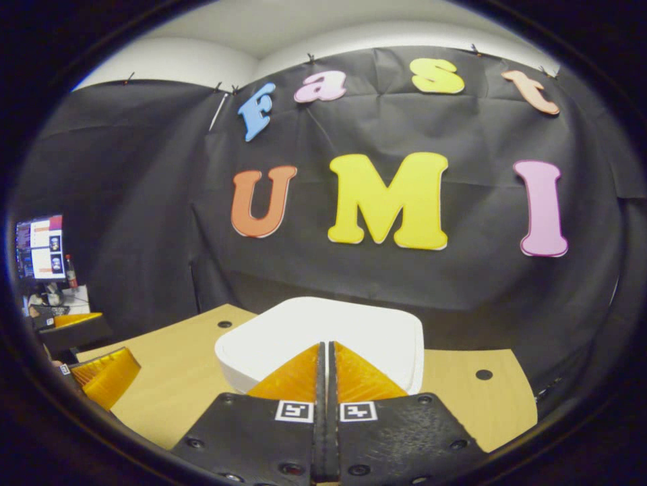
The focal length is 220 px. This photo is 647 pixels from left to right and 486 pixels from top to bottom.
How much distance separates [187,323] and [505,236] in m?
1.086

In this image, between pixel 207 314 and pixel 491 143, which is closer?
pixel 491 143

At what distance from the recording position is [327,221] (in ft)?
2.169

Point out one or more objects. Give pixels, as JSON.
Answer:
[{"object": "cluttered desk", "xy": [73, 297]}, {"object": "lit monitor", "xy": [39, 247]}]

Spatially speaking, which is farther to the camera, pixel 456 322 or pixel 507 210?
pixel 456 322

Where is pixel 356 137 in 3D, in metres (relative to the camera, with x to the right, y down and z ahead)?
(0.103, -0.382, 0.601)

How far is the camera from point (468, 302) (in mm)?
466

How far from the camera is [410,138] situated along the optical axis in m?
0.527

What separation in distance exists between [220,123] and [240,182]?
517mm

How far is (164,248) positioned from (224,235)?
1.203 ft

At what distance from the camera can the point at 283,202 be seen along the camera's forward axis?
28.76 inches

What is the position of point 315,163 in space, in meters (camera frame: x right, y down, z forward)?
(-0.027, -0.304, 0.673)

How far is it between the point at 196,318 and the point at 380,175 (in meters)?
0.876

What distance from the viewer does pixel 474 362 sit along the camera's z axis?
0.421 m

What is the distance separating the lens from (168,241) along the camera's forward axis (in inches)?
34.06

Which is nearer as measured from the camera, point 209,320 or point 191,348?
point 191,348

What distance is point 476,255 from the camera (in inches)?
17.99

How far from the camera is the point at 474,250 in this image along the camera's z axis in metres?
0.459
